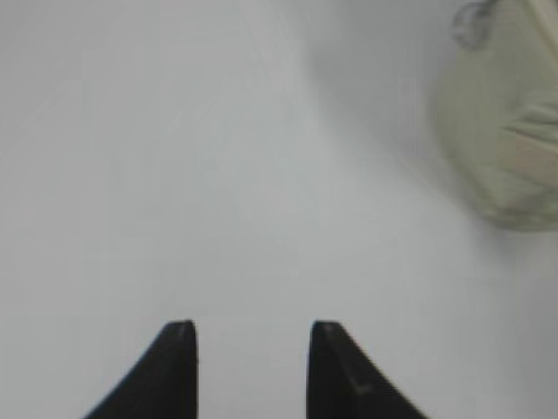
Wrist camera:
gap fingertips the bag at (x=533, y=113): 30 centimetres.
